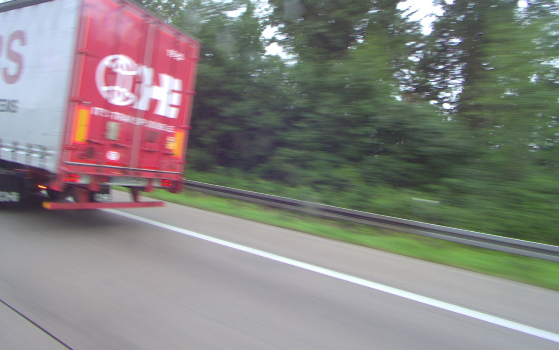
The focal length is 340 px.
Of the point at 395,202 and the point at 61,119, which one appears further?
the point at 395,202

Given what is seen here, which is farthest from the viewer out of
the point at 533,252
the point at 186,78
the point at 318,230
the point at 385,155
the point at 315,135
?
the point at 315,135

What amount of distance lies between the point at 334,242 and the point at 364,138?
23.7 ft

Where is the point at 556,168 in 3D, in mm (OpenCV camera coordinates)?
(10734, -256, 13680)

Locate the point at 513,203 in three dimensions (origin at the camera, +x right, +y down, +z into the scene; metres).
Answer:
(7.59, 0.89, 11.38)

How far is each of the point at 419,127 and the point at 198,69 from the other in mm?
10523

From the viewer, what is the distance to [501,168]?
45.5 feet

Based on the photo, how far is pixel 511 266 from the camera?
7841mm

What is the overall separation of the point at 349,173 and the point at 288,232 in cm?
634

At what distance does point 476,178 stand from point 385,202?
428cm

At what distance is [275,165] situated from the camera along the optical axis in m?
15.9

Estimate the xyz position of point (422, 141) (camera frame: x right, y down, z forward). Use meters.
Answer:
(5.79, -1.29, 14.06)

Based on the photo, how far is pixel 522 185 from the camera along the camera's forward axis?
11.5 meters

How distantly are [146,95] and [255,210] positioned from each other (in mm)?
7392

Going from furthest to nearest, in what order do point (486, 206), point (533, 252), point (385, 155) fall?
point (385, 155) > point (486, 206) > point (533, 252)

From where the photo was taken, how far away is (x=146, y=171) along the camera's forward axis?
18.7 ft

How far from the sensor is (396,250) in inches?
323

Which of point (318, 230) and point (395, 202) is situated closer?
point (318, 230)

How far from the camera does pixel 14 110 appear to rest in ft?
19.5

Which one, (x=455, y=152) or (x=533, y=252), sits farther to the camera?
(x=455, y=152)

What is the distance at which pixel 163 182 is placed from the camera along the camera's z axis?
20.1ft

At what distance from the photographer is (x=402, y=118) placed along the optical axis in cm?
1372

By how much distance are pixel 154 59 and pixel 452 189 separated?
478 inches
